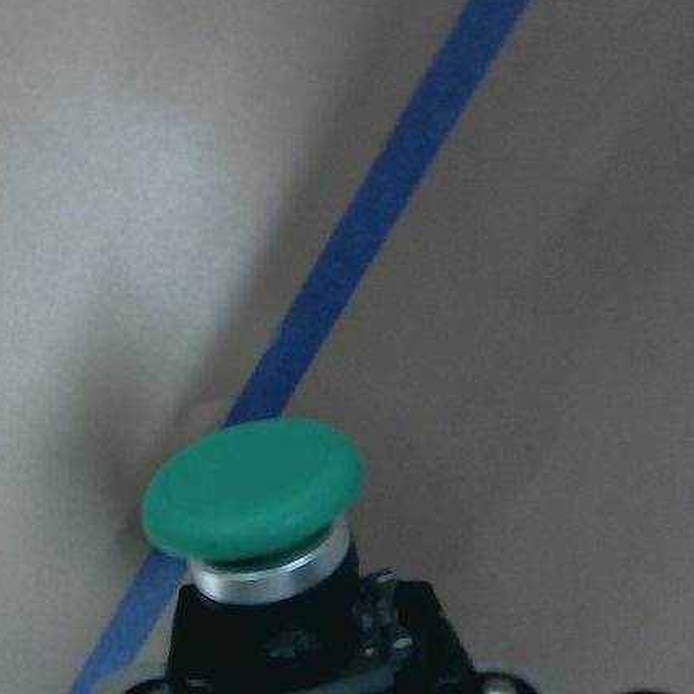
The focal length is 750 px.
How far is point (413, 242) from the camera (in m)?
0.153
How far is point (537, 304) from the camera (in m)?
0.157
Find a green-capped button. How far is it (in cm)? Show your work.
Location: (252, 490)
Edge pixels: (144, 512), (362, 468)
Size in pixels = √((362 − 144)² + (512 − 468)²) = 222 px
True size ≈ 4.0 cm
Distance from the camera = focal length × true size / size in pixels = 750 × 4.0 / 222 = 13.5 cm
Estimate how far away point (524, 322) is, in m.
0.158
